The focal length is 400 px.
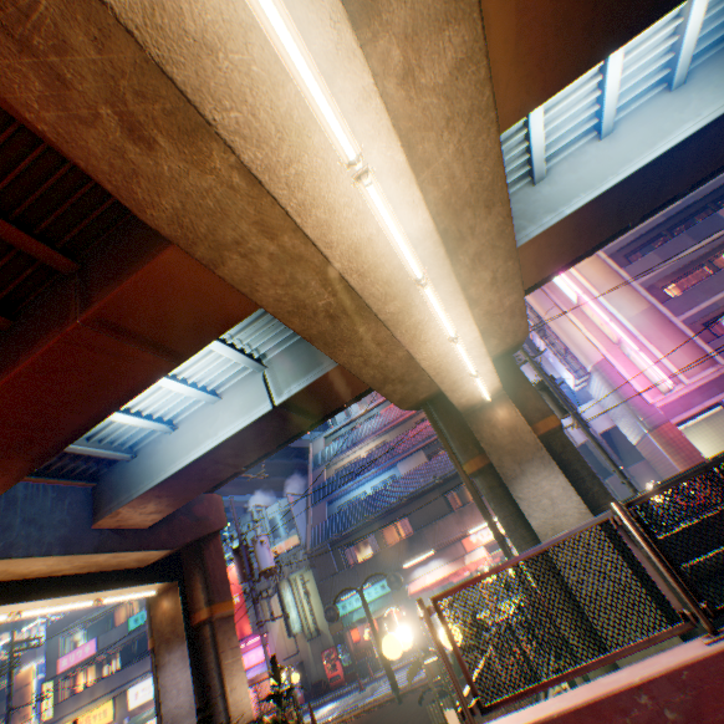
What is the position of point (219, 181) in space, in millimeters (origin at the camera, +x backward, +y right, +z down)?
(-4543, -1669, -2121)

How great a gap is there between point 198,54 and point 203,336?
209 inches

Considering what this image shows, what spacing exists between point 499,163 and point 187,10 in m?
4.72

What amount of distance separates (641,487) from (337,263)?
92.9ft

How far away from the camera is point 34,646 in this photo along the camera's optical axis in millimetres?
24192

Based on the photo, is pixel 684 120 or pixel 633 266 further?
pixel 633 266

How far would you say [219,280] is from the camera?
6733mm

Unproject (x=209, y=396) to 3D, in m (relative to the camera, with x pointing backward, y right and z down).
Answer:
(-11.41, -4.41, 0.97)

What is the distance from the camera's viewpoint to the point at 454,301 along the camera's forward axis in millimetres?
7512

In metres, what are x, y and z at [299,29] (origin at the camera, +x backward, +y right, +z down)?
(-3.20, -0.52, -2.76)

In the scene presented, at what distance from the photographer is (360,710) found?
13.7m

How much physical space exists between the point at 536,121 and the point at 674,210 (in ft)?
77.7

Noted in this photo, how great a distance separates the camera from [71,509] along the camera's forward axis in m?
11.8

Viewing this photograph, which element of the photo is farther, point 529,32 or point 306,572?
point 306,572

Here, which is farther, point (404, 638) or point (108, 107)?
point (404, 638)

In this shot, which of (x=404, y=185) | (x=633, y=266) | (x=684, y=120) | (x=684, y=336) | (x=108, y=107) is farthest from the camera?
(x=633, y=266)

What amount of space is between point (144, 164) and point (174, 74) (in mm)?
1377

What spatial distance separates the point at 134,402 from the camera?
1089cm

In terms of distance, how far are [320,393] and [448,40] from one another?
857 centimetres

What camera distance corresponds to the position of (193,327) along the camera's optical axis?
7359 millimetres

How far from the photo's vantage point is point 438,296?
7.16m

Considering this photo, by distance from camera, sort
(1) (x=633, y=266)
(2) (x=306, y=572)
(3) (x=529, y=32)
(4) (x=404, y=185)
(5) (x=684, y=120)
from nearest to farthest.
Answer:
1. (4) (x=404, y=185)
2. (3) (x=529, y=32)
3. (5) (x=684, y=120)
4. (1) (x=633, y=266)
5. (2) (x=306, y=572)

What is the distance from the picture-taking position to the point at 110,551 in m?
12.2
